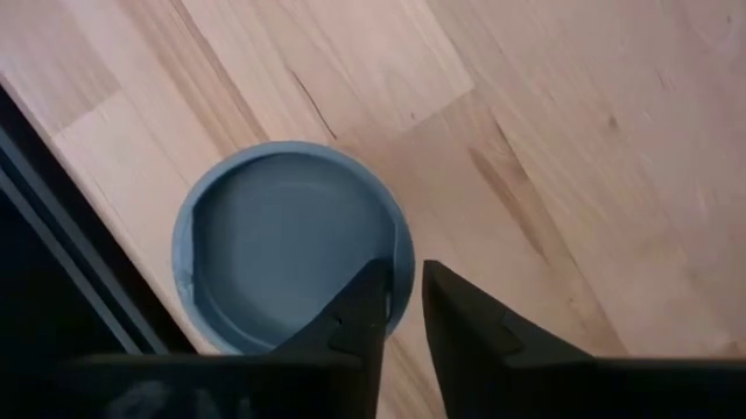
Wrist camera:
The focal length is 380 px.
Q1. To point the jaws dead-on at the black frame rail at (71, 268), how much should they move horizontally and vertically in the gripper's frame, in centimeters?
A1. To center the black frame rail at (71, 268) on the tool axis, the gripper moves 16.4 centimetres left and 3.9 centimetres down.

